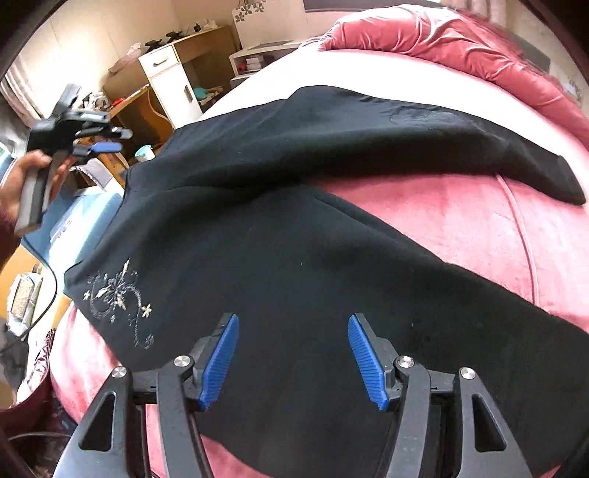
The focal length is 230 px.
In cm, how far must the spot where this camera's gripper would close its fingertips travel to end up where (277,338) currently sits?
3.1

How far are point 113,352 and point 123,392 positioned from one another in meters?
0.167

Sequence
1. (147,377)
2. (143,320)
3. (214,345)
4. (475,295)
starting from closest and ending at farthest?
(147,377) < (214,345) < (475,295) < (143,320)

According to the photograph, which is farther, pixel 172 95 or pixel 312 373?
pixel 172 95

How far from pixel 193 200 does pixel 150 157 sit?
1114 mm

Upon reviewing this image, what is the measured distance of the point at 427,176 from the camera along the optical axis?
0.195 m

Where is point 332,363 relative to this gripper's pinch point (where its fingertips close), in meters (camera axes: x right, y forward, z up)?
(0.026, 0.006, -0.033)

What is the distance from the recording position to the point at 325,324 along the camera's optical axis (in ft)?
0.489

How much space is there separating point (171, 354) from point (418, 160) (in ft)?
0.979

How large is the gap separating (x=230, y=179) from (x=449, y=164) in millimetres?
242

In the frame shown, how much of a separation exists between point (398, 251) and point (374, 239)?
0.022 meters

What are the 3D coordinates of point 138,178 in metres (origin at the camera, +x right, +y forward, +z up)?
(-0.248, 0.291, 0.128)

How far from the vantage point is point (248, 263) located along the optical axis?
0.586 feet

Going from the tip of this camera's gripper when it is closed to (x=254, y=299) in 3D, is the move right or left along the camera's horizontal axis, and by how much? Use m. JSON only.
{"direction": "left", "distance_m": 0.029}

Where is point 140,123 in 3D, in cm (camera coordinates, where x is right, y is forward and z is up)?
(-89.9, 95.2, 79.8)

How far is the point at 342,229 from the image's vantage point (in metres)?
0.177

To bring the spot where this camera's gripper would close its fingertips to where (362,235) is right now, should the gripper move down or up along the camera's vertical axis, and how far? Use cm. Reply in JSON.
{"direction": "up", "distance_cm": 5.3}

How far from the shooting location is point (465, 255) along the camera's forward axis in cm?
14.8

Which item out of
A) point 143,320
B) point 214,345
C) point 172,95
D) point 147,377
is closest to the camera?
point 147,377

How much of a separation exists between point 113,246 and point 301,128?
0.902 ft

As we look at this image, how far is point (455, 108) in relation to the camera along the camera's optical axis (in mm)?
275

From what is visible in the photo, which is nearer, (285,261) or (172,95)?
(285,261)

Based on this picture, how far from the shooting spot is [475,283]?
0.133 m

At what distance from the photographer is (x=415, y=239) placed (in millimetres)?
164

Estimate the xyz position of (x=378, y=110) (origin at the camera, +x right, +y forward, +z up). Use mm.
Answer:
(113, 231, 188)

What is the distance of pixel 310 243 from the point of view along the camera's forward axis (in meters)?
0.177

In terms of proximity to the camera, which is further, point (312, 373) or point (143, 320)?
point (143, 320)
